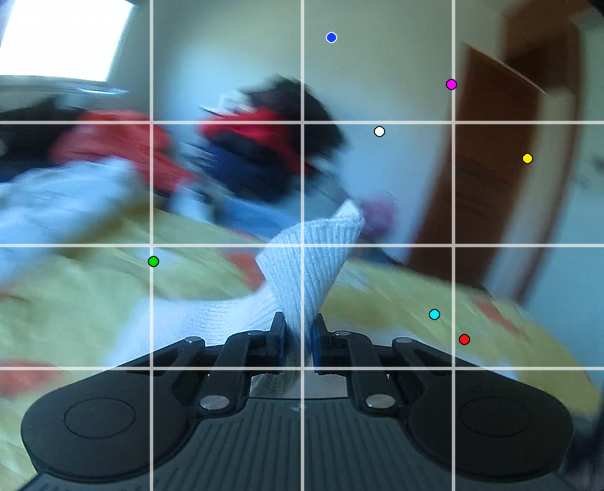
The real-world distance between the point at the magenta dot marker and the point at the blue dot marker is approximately 102.2 centimetres.
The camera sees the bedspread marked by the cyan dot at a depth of 45.0 centimetres.
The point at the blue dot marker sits 172.6 centimetres from the camera.
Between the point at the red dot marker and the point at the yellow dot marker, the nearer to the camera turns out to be the point at the red dot marker.
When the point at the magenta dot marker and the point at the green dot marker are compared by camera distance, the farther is the point at the magenta dot marker.
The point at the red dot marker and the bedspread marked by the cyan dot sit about 7.5 centimetres from each other.
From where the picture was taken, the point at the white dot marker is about 193.2 centimetres away.
